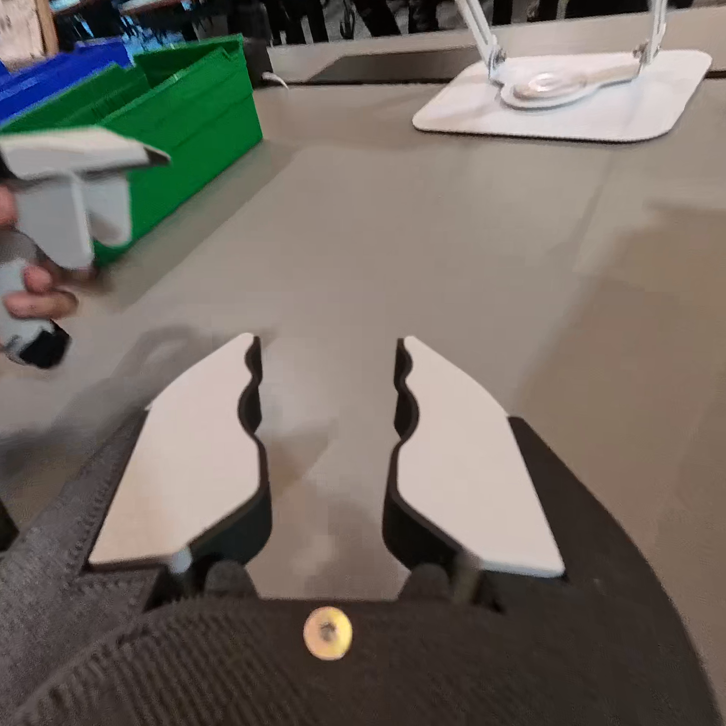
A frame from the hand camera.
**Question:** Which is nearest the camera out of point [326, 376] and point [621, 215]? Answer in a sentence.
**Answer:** Checking point [326, 376] against point [621, 215], the one with less depth is point [326, 376].

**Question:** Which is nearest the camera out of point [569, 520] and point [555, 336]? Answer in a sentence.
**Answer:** Checking point [569, 520] against point [555, 336], the one with less depth is point [569, 520].

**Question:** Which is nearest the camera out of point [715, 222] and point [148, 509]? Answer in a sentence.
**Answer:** Checking point [715, 222] against point [148, 509], the one with less depth is point [148, 509].

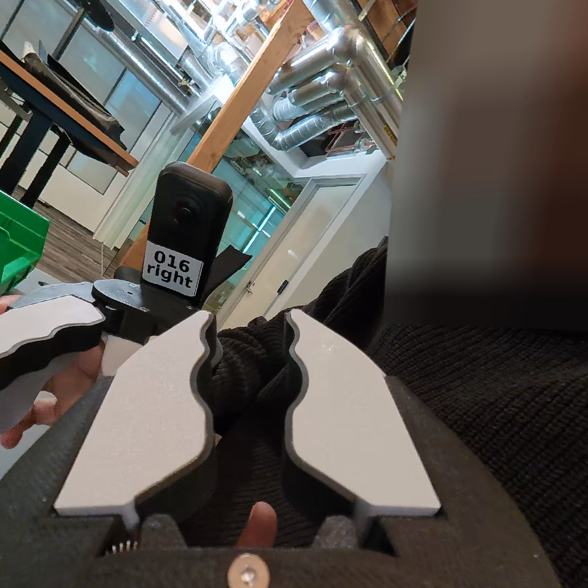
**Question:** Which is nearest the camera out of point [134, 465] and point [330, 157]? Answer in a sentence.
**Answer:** Checking point [134, 465] against point [330, 157], the one with less depth is point [134, 465].

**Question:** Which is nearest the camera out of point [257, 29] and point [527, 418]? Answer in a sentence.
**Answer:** Checking point [257, 29] against point [527, 418], the one with less depth is point [527, 418].

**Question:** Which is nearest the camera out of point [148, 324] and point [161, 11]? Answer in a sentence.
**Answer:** Checking point [148, 324] against point [161, 11], the one with less depth is point [148, 324].

